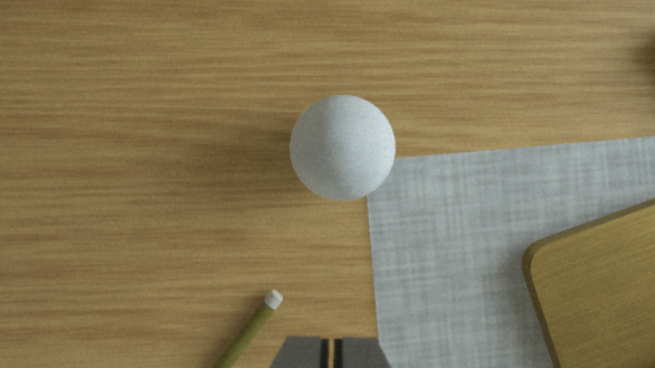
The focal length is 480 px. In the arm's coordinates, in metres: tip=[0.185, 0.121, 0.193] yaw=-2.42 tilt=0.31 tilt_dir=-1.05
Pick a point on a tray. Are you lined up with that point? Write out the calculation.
Tray: pixel (619, 299)
Where the gripper would land: (312, 215)
Error right in the image ≈ 0.224 m
Error up in the image ≈ -0.057 m
Image right, in the arm's axes = (cos(yaw), sin(yaw)) = (cos(-2.42), sin(-2.42)) = (-0.751, -0.661)
Image up, in the arm's axes = (-sin(yaw), cos(yaw)) = (0.661, -0.751)
Move = error right × image right + error up × image up = 0.224 × (-0.751, -0.661) + (-0.057) × (0.661, -0.751) = (-0.206, -0.105) m
New position = tip + move = (0.185, 0.121) + (-0.206, -0.105) = (-0.021, 0.016) m
Length of the move = √((-0.206)² + (-0.105)²) = 0.231 m
Lined up (within 0.02 m)? 0.231 ≥ 0.02, so no
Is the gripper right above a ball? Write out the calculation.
Ball: pixel (342, 148)
Where the gripper would land: (312, 215)
Error right in the image ≈ 0.014 m
Error up in the image ≈ 0.046 m
Image right, in the arm's axes = (cos(yaw), sin(yaw)) = (cos(-2.42), sin(-2.42)) = (-0.751, -0.661)
Image up, in the arm's axes = (-sin(yaw), cos(yaw)) = (0.661, -0.751)
Move = error right × image right + error up × image up = 0.014 × (-0.751, -0.661) + 0.046 × (0.661, -0.751) = (0.020, -0.044) m
New position = tip + move = (0.185, 0.121) + (0.020, -0.044) = (0.205, 0.077) m
Length of the move = √(0.020² + (-0.044)²) = 0.048 m
Lined up (within 0.02 m)? 0.048 ≥ 0.02, so no
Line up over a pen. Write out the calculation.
Pen: pixel (238, 345)
Where the gripper would land: (312, 215)
Error right in the image ≈ -0.048 m
Error up in the image ≈ -0.086 m
Image right, in the arm's axes = (cos(yaw), sin(yaw)) = (cos(-2.42), sin(-2.42)) = (-0.751, -0.661)
Image up, in the arm's axes = (-sin(yaw), cos(yaw)) = (0.661, -0.751)
Move = error right × image right + error up × image up = -0.048 × (-0.751, -0.661) + (-0.086) × (0.661, -0.751) = (-0.021, 0.096) m
New position = tip + move = (0.185, 0.121) + (-0.021, 0.096) = (0.164, 0.217) m
Length of the move = √((-0.021)² + 0.096²) = 0.098 m
Lined up to begin with (within 0.02 m)? 0.098 ≥ 0.02, so no
